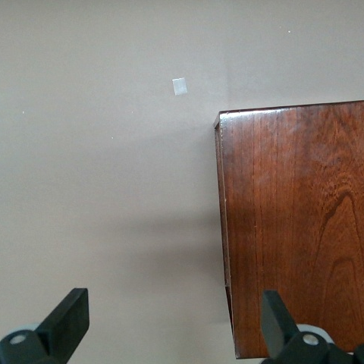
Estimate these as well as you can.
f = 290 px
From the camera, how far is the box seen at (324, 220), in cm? 37.2
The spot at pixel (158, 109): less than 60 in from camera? Yes
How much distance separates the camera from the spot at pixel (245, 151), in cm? 36.7
